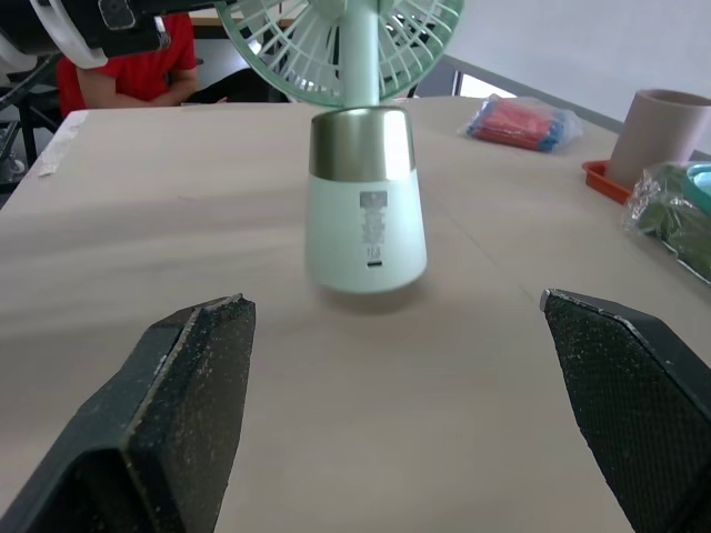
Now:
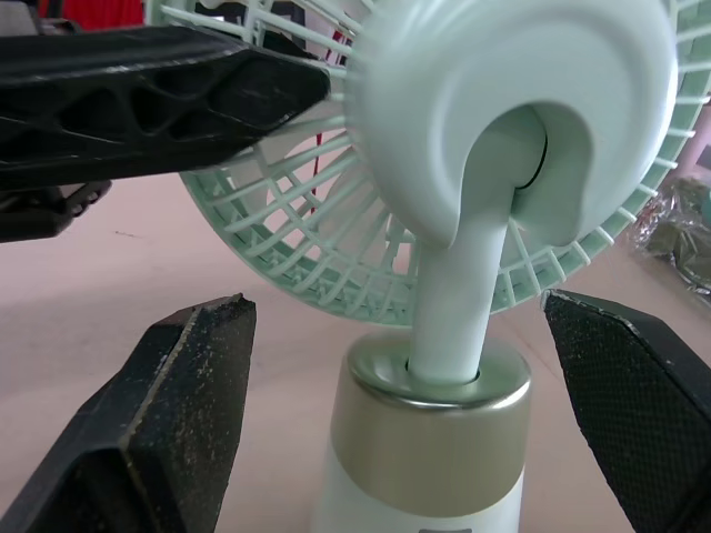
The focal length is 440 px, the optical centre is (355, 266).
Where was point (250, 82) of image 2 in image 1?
out of view
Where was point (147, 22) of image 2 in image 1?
out of view
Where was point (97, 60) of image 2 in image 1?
out of view
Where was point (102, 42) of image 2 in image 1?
out of view
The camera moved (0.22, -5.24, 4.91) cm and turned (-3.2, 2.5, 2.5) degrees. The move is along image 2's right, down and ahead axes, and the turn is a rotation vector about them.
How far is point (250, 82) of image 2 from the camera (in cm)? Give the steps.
Match in image 1: out of view, so can't triangulate
Estimated depth ~ 8.2 cm
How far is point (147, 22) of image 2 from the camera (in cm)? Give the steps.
Match in image 1: out of view, so can't triangulate
Estimated depth ~ 9.1 cm
